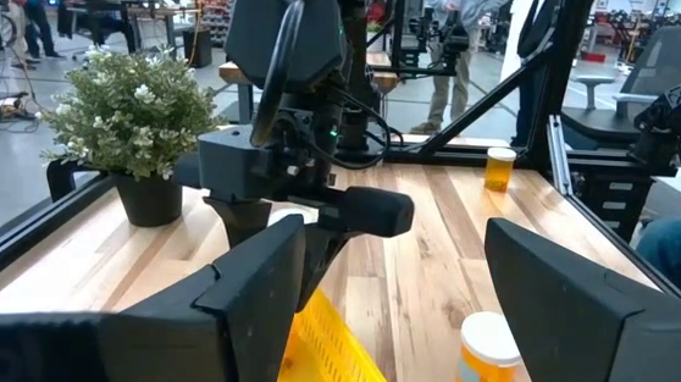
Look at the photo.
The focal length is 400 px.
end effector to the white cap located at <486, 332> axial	13.0 centimetres
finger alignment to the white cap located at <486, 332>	right 7.7 centimetres, down 15.2 centimetres
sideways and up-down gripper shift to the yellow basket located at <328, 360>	left 3.9 centimetres, down 18.7 centimetres
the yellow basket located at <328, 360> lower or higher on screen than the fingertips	lower
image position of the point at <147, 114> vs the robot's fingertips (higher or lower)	higher
